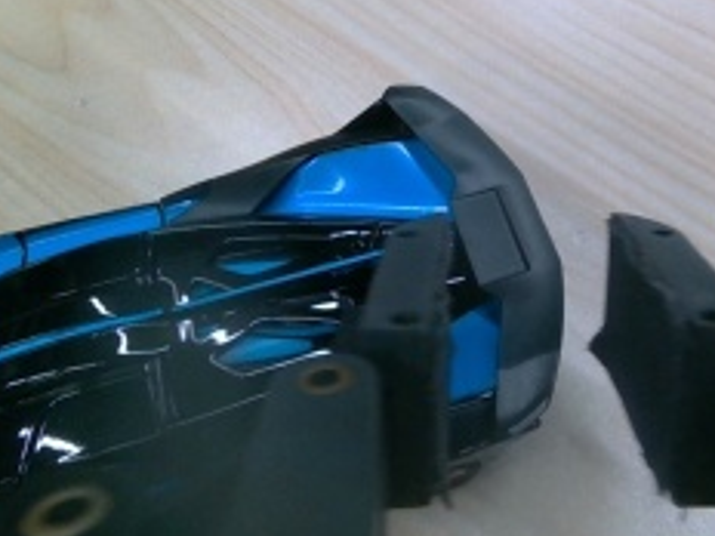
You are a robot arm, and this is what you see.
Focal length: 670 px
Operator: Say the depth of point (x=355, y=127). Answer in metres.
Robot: Approximately 0.123 m.
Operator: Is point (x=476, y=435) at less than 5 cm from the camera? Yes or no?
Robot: no
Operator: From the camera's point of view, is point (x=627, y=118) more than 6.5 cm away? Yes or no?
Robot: yes
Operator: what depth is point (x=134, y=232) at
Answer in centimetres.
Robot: Roughly 10.4 cm.
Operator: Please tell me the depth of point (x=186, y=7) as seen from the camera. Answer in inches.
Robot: 7.6 in, roughly.
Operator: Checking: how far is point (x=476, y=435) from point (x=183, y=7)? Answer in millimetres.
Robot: Close to 156 mm.
